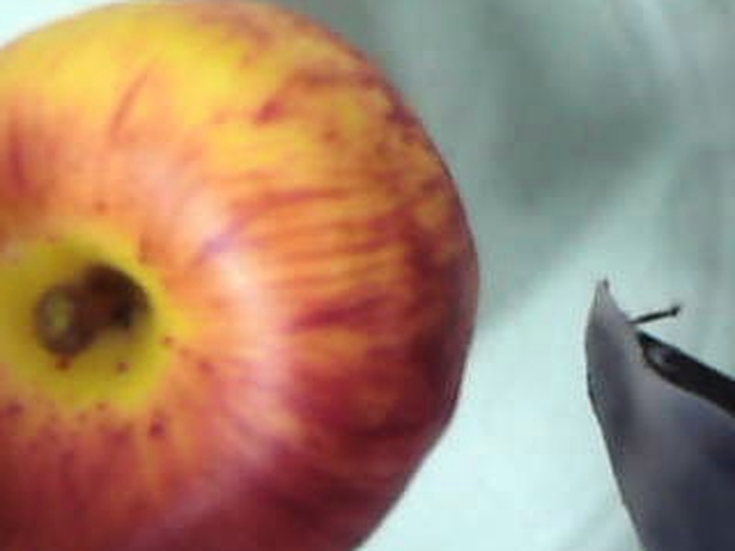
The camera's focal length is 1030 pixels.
1. I want to point straight at the apple. In my camera view, up or down?
up
